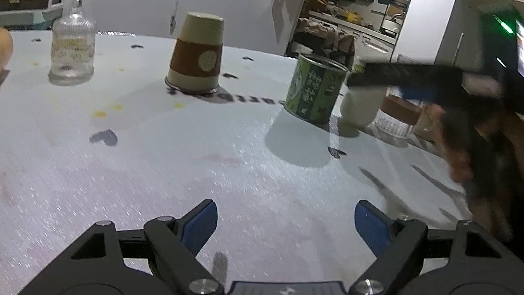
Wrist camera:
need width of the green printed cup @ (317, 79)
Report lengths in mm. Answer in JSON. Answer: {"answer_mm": 67}
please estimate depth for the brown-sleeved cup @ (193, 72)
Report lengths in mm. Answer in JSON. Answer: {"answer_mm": 351}
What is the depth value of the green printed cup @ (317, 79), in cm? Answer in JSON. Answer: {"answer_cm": 36.3}
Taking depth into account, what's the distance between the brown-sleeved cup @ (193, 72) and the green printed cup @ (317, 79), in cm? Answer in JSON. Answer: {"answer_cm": 16.4}
